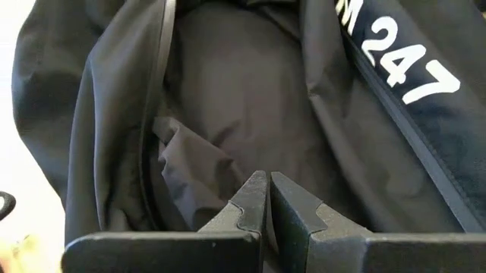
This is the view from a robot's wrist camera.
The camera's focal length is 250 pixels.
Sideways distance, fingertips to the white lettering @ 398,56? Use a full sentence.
The side-to-side move that centers the gripper on the white lettering @ 398,56 is 101mm to the right.
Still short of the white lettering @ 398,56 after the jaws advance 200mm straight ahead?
No.
